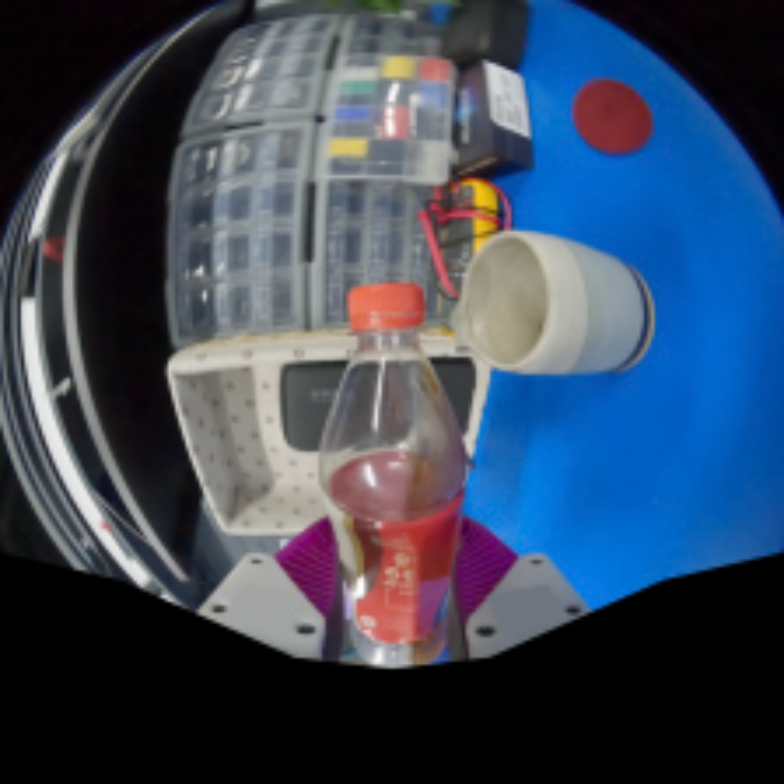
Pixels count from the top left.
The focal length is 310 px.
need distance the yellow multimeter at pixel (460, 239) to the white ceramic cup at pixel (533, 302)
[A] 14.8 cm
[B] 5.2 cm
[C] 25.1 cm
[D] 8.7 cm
[A]
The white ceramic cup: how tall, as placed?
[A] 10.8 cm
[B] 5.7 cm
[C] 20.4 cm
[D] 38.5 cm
[A]
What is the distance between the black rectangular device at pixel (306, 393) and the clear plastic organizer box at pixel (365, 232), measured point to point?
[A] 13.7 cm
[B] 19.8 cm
[B]
